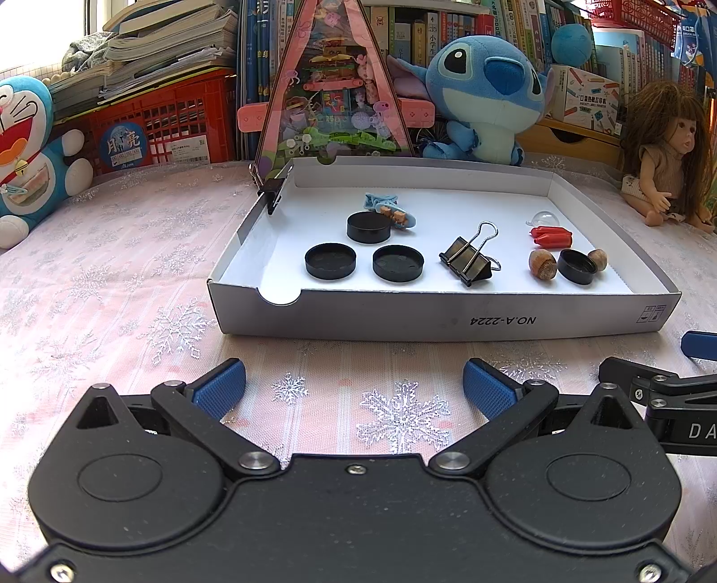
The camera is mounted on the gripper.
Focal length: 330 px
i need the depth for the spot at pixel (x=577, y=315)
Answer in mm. 153 mm.
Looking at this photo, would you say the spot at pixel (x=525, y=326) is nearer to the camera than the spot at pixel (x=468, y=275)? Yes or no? Yes.
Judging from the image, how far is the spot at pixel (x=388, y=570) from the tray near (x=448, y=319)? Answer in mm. 130 mm.
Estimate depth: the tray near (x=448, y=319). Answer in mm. 156 mm.
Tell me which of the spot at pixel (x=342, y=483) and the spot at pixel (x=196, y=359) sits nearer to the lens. The spot at pixel (x=342, y=483).
